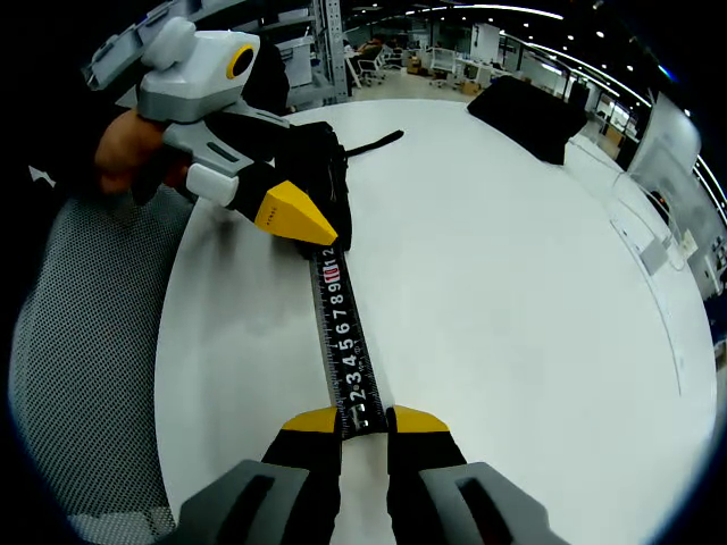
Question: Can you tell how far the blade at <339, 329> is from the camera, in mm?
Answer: 122 mm

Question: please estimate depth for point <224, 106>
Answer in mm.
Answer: 125 mm

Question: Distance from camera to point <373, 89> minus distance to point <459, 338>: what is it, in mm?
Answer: 2493 mm

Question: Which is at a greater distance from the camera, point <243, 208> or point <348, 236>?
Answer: point <348, 236>

